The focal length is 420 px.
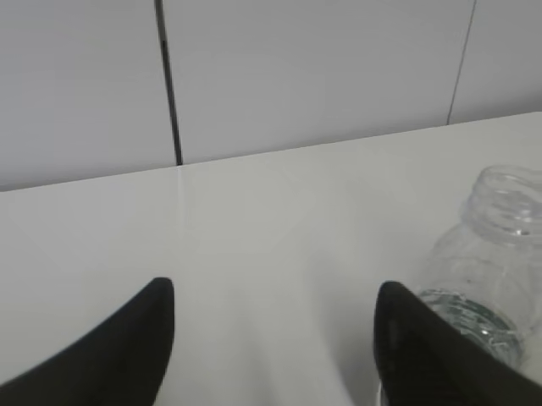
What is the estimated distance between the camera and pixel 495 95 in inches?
24.18

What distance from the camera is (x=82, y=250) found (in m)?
0.375

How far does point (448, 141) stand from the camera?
0.562 m

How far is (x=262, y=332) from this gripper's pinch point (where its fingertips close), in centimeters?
19.6

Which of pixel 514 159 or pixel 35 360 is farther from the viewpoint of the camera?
pixel 514 159

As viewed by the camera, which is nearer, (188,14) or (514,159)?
(188,14)

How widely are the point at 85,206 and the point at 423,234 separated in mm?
338

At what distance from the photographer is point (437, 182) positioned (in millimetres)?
478

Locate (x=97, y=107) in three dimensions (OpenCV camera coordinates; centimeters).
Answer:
(-18.7, -8.8, 45.2)

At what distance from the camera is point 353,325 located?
31.0 cm

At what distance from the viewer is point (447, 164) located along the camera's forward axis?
51.1 centimetres

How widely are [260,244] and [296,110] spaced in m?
0.211

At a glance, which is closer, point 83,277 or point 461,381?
point 461,381

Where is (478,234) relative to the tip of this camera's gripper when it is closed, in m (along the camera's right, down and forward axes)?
(0.086, -0.016, 0.060)

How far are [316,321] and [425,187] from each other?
0.232 meters

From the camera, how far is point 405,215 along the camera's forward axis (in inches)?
16.70

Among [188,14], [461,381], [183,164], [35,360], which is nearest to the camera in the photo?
[461,381]

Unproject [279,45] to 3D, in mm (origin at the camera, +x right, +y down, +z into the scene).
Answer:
(9, -162, 470)

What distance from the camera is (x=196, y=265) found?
1.184 ft

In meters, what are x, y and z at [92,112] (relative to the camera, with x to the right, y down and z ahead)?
(-0.192, -0.083, 0.453)

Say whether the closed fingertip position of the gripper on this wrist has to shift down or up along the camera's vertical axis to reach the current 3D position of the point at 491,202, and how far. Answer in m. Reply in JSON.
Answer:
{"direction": "up", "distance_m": 0.030}

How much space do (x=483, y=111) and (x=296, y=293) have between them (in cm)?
46.1

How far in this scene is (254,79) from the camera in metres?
0.485

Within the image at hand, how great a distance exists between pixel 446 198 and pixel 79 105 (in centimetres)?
40.5

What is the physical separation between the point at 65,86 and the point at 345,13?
311mm

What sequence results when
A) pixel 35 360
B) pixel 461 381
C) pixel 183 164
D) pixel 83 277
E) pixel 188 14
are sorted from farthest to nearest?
pixel 183 164 → pixel 188 14 → pixel 83 277 → pixel 35 360 → pixel 461 381

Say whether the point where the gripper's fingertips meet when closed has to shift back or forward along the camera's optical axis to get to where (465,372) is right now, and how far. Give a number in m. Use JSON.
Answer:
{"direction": "back", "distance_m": 0.045}
